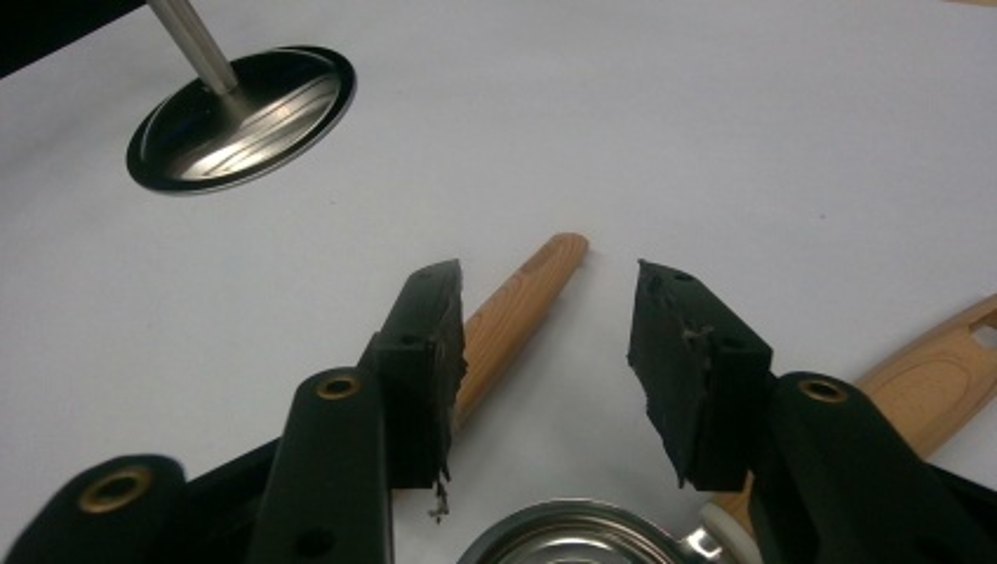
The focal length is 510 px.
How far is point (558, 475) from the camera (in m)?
0.16
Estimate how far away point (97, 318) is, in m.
0.23
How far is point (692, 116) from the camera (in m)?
0.24
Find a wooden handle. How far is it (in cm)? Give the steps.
Position in the image: (499, 327)
Edges: (480, 306), (526, 340)
Size in the image = sqrt((526 - 480)^2 + (340 - 306)^2) = 57 px
True size ≈ 1.9 cm
Distance = focal length * true size / size in the image = 510 * 1.9 / 57 = 17.0 cm
